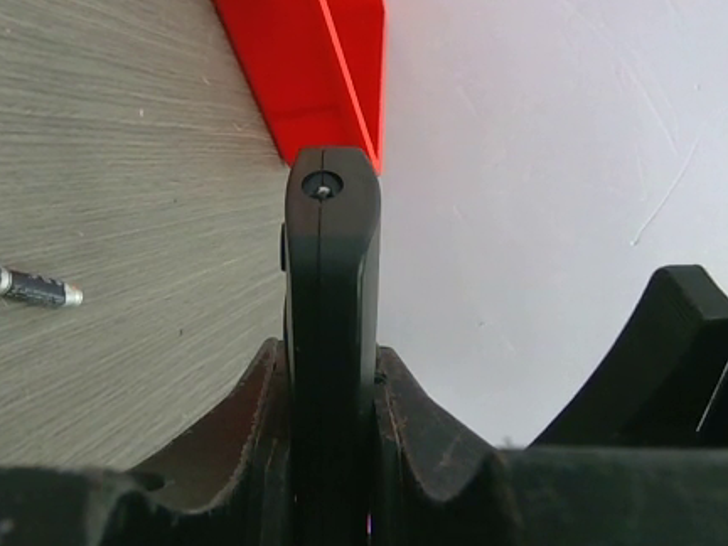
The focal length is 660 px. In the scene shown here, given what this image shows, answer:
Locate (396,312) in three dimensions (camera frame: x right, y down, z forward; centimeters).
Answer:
(3.8, 4.6, 77.5)

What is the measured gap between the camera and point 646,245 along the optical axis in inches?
27.89

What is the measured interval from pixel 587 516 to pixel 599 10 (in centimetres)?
74.2

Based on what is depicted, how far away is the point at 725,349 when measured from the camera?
0.137 metres

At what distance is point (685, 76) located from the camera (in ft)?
2.213

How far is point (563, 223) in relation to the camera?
721 millimetres

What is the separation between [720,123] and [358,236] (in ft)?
2.306

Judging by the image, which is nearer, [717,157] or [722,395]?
[722,395]

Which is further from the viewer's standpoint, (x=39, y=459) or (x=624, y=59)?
(x=624, y=59)

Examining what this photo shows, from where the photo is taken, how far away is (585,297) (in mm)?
730

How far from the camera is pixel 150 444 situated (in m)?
0.301

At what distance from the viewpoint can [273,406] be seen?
0.333 ft

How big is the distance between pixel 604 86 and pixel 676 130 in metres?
0.086

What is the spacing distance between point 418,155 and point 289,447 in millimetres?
671

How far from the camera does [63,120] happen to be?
271 mm

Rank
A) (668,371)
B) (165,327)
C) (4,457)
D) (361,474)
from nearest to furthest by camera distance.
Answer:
(361,474) < (668,371) < (4,457) < (165,327)

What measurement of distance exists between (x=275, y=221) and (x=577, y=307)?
0.383 meters

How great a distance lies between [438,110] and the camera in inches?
28.71

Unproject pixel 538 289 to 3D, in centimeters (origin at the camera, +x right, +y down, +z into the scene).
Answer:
(19.3, 1.8, 73.9)

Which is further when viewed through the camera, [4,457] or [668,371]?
[4,457]

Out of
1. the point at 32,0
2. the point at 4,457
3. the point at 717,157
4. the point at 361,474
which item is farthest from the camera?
the point at 717,157

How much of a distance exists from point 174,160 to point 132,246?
74 mm

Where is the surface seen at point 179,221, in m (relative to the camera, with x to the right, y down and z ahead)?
(-0.101, -0.028, 0.360)
